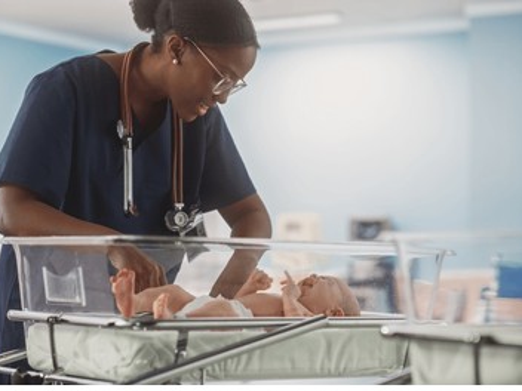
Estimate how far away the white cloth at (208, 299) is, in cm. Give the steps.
Endpoints: (174, 315), (252, 313)
True size ≈ 13.4 cm
Size in the image = √((252 - 174)² + (315 - 313)²) = 78 px
Focal length ≈ 1690 px
Distance = focal length · true size / size in the image = 1690 · 13.4 / 78 = 290.3 cm
